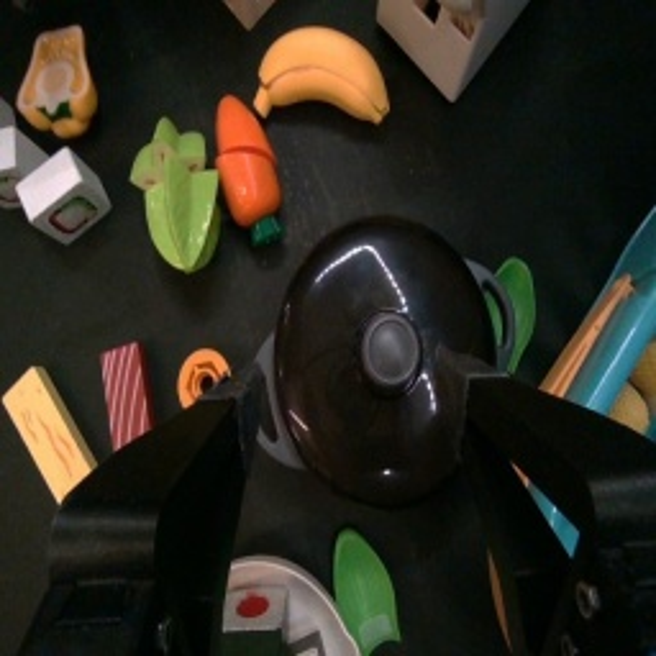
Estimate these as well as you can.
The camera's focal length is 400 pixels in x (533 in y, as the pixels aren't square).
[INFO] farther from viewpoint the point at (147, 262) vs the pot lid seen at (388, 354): the point at (147, 262)
